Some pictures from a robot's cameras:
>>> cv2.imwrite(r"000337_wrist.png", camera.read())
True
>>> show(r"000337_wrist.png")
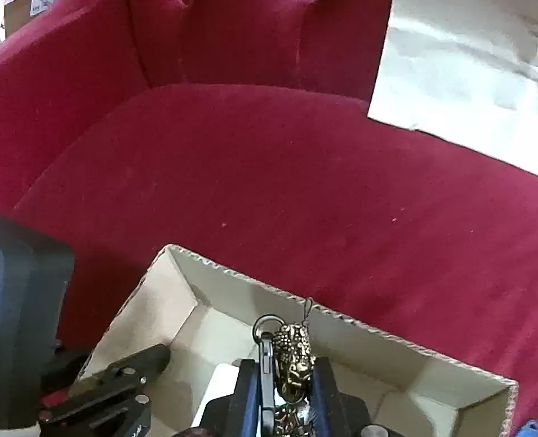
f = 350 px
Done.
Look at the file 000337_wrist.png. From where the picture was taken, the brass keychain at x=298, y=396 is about 4.0 inches away.
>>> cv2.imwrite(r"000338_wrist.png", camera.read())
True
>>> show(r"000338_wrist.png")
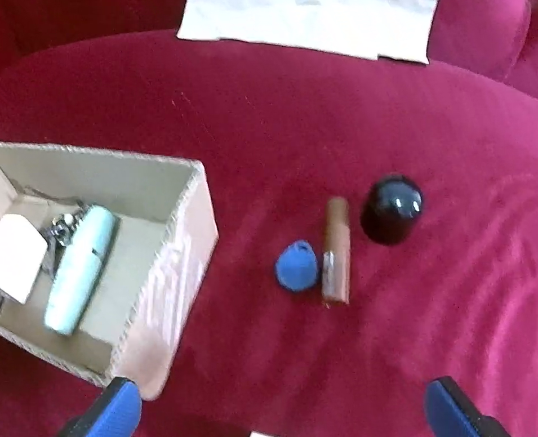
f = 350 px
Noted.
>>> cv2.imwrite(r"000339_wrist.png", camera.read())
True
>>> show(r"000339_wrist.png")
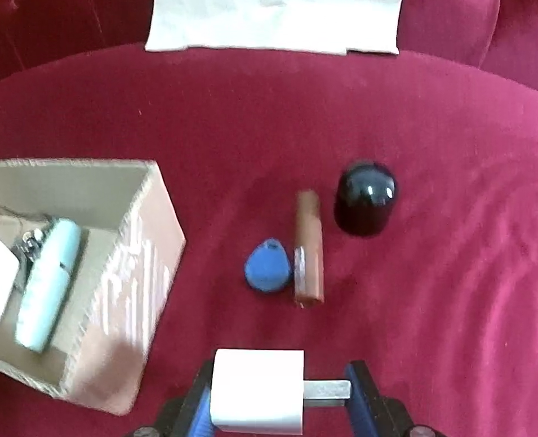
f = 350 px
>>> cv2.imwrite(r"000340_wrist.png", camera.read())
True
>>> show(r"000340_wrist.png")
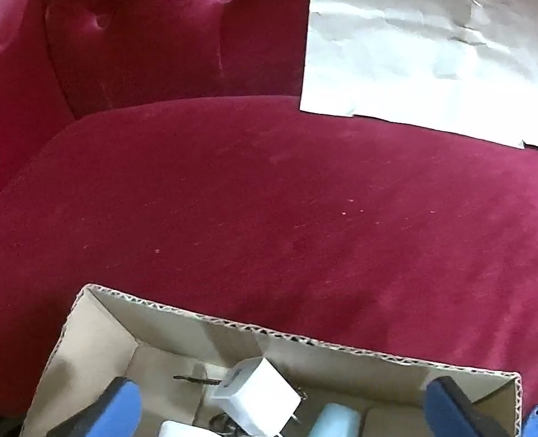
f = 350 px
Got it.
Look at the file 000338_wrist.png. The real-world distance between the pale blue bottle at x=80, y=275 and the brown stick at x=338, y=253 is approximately 6.5 inches.
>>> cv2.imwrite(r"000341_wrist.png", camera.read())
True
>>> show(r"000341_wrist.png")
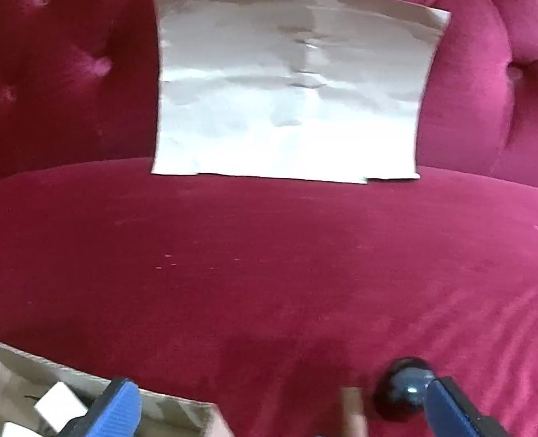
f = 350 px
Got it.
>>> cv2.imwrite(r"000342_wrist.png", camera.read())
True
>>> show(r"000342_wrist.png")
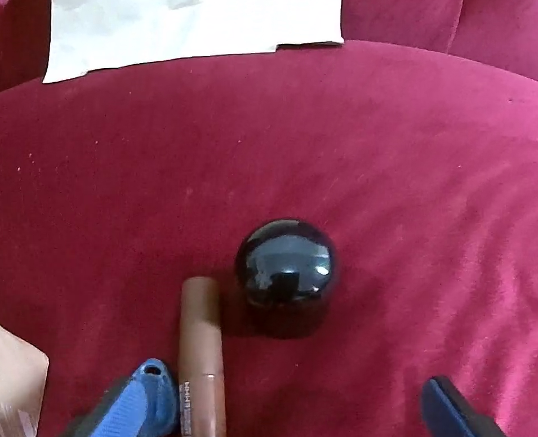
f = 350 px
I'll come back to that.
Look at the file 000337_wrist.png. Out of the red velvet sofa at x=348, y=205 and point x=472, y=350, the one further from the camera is the red velvet sofa at x=348, y=205.
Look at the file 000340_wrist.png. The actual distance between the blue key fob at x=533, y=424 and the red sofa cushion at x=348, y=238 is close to 7.1 inches.
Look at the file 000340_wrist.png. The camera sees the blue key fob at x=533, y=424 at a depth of 5.3 inches.
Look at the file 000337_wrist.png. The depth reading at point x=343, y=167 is 12.9 inches.
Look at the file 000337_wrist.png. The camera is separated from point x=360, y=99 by 16.6 inches.
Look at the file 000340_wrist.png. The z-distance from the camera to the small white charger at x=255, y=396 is 5.6 inches.
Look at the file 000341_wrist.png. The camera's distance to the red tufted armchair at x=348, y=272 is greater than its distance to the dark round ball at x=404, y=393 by 4.2 inches.
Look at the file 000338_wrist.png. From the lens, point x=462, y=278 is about 8.5 inches away.
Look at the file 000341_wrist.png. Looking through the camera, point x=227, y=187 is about 14.8 inches away.
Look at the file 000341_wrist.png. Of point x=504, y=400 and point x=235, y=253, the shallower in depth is point x=504, y=400.
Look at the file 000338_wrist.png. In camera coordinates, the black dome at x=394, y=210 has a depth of 8.2 inches.
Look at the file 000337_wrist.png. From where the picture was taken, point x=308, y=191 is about 12.3 inches away.
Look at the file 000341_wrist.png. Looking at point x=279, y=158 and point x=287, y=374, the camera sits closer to point x=287, y=374.
